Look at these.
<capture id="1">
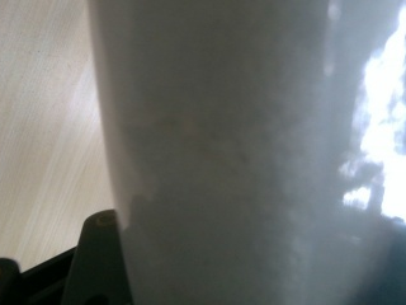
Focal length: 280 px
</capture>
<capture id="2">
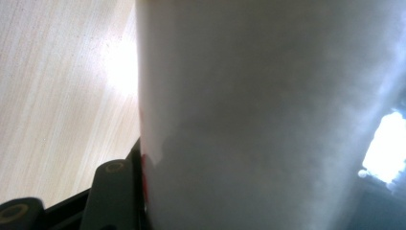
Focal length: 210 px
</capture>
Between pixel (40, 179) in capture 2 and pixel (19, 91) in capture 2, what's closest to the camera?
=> Pixel (19, 91) in capture 2 is closer.
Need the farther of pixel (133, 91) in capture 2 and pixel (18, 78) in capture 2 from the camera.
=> Pixel (133, 91) in capture 2 is deeper.
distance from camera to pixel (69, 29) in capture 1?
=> I'd say 8 inches.
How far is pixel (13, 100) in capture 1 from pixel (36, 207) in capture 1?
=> Around 4 inches.
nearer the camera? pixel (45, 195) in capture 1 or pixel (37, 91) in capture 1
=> pixel (37, 91) in capture 1
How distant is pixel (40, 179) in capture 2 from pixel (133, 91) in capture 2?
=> Roughly 6 inches in a straight line.
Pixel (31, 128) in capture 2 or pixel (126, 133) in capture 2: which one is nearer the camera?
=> It looks like pixel (31, 128) in capture 2 is nearer.
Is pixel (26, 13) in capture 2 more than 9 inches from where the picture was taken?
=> No.
